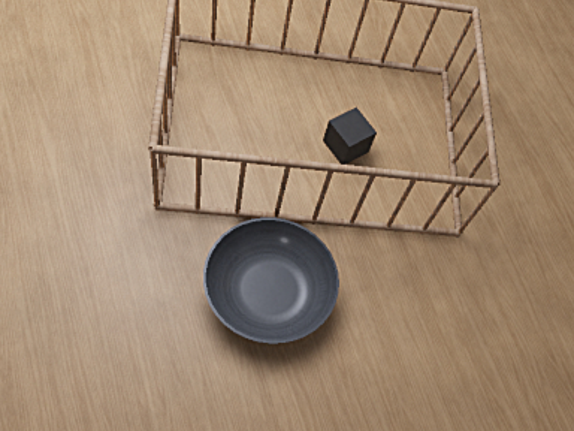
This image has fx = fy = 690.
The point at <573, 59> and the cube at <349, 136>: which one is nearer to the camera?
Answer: The cube at <349, 136> is closer.
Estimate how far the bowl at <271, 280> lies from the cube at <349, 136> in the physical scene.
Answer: I'd say 20.6cm.
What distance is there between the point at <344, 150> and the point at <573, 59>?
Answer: 43.2cm or so.
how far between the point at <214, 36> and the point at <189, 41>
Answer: About 3.5cm.
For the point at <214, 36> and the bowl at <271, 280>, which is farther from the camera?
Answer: That would be the point at <214, 36>.
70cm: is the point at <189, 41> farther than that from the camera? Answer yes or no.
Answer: yes
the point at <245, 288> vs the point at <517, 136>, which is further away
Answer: The point at <517, 136> is deeper.
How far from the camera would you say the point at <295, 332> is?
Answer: Approximately 75.1cm.
